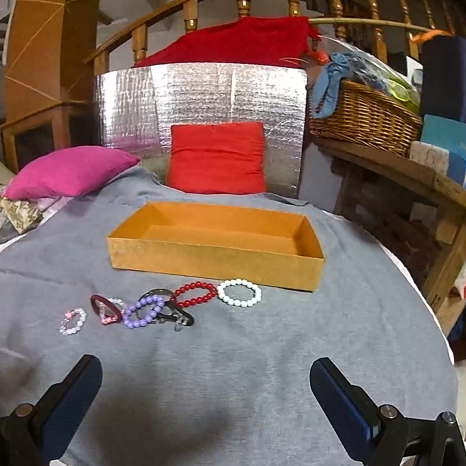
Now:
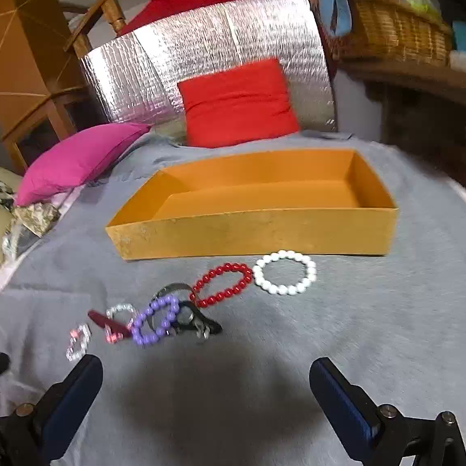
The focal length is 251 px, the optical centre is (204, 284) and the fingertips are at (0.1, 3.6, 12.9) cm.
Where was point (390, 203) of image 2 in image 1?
[320, 256]
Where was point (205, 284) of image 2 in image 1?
[182, 293]
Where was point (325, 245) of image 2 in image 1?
[269, 279]
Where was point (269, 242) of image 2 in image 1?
[230, 272]
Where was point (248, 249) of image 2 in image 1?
[213, 274]
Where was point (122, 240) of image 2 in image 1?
[118, 251]
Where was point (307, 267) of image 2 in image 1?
[255, 292]
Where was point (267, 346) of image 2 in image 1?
[225, 335]
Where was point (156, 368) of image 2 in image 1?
[142, 343]
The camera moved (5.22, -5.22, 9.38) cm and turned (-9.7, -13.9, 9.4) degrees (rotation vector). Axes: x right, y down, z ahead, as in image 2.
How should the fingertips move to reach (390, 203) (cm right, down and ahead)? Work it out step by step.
Same point in image 1: (320, 256)
Lens distortion: too large to triangulate
Depth by eye: about 20.1 cm
Right of the camera: about 19.7 cm
Down from the camera: about -8.5 cm
Offset = (right, down, depth) - fingertips = (19.7, -8.5, 20.1) - (0.1, 3.6, 12.9) = (19.6, -12.1, 7.2) cm
Would closing now pinch that exact spot? no
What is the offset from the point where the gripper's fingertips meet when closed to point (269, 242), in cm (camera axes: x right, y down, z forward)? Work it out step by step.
Same point in image 1: (230, 272)
Lens distortion: small
Corrected for the turn = (230, 272) rotated by (9.7, 13.9, -9.4) degrees = (290, 217)
Shift in y = 217 - 242 = -25 px
Pixels from centre = 217 - 284 = -67 px
Depth = (focal length * move down - pixels from centre * move ahead) / shift = (251 * (-5.22) - (-67) * 9.38) / (-25) = (-1310.22 - (-628.46)) / (-25) = -681.76 / (-25) = 27.3 cm
Right of the camera: about 7.4 cm
Down from the camera: about -4.7 cm
Offset = (right, down, depth) - fingertips = (7.4, -4.7, 27.3) - (0.1, 3.6, 12.9) = (7.3, -8.3, 14.4) cm
Would closing now pinch that exact spot? no
